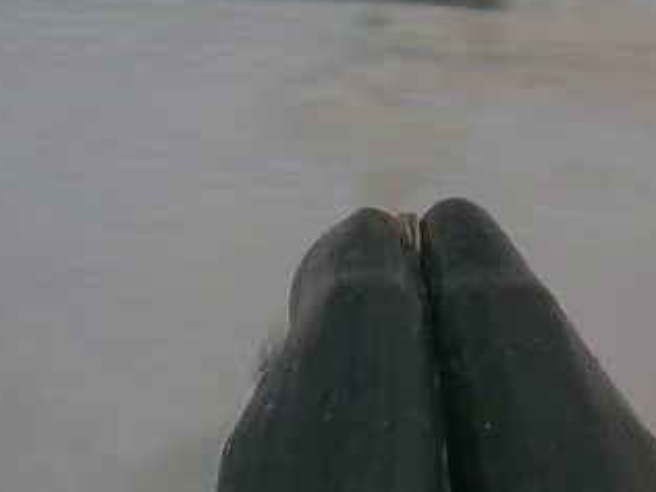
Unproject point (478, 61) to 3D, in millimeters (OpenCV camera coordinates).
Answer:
(39, -47, 212)

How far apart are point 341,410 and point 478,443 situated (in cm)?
1.0

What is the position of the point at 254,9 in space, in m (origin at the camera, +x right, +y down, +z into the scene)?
(-0.019, -0.060, 0.208)

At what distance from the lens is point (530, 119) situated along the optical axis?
0.721 ft

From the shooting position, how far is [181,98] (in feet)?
0.740

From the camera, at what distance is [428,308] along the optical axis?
0.258 ft

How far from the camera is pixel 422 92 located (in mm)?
218

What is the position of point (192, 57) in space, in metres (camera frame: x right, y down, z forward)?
(-0.036, -0.050, 0.218)

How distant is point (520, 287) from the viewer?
2.97 inches

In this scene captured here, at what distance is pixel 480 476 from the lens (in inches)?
2.42

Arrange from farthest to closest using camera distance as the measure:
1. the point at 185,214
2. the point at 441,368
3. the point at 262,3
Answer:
the point at 185,214 → the point at 262,3 → the point at 441,368

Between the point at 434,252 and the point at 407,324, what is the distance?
15mm

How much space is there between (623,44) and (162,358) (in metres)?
0.173

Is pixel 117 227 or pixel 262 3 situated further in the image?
pixel 117 227

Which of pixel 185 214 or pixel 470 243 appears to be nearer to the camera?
pixel 470 243

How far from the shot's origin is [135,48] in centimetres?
21.8

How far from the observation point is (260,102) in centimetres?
22.4

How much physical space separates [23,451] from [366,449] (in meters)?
0.287

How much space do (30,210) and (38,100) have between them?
3.8cm

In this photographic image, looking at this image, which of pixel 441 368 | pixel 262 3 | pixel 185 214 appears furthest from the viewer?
pixel 185 214

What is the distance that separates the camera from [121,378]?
0.949 feet

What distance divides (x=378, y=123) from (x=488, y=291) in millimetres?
155
